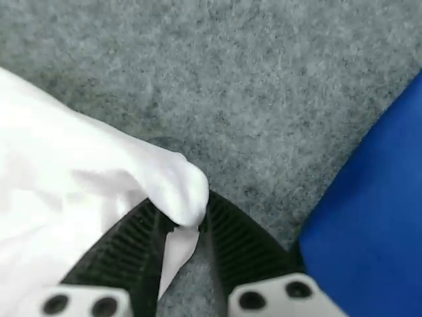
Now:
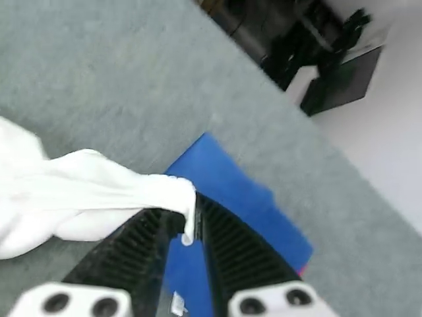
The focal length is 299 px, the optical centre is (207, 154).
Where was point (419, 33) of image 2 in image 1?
out of view
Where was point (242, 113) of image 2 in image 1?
out of view
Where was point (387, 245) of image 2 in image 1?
out of view
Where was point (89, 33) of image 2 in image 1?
out of view
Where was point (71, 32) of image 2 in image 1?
out of view
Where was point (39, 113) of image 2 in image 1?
[90, 48]
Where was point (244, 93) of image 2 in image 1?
out of view
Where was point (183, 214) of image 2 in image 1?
moved
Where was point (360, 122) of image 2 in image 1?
out of view
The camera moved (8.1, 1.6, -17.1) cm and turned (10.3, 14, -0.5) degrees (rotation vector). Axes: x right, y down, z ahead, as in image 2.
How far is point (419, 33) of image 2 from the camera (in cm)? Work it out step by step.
Match in image 1: out of view, so can't triangulate
Depth ≈ 94.1 cm
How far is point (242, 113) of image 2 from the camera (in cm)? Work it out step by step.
Match in image 1: out of view, so can't triangulate
Depth ≈ 39.0 cm
